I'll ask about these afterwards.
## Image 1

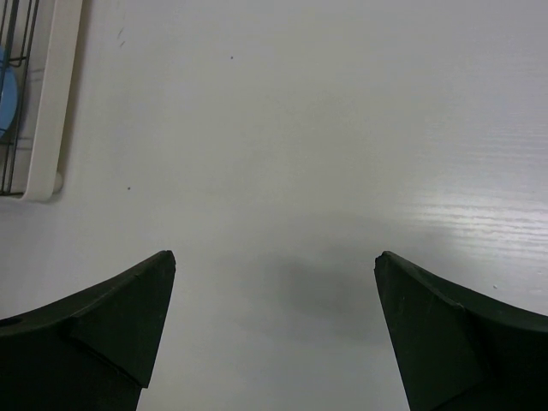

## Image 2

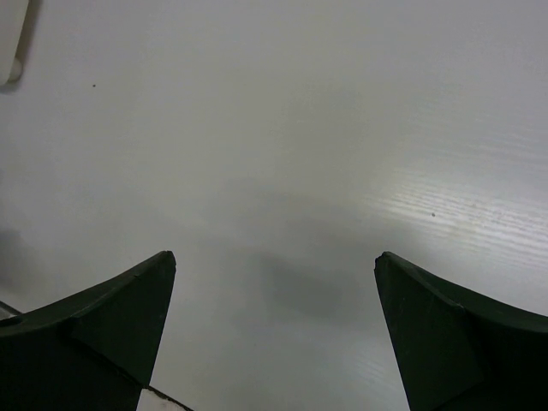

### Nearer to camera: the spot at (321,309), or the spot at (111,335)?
The spot at (111,335).

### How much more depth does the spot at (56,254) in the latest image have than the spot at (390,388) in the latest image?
4.9 in.

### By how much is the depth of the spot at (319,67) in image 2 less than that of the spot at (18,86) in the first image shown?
5.8 in.

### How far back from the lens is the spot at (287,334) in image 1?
11.8 in.

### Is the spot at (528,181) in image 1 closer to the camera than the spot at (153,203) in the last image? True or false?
True.

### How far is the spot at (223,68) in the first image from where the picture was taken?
13.9 in.

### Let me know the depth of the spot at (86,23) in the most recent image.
15.2 in.

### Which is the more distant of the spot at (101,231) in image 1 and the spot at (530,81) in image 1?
The spot at (101,231) in image 1.

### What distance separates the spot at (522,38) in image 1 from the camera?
9.6 in.

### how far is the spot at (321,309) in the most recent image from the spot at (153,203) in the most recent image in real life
7.7 in.

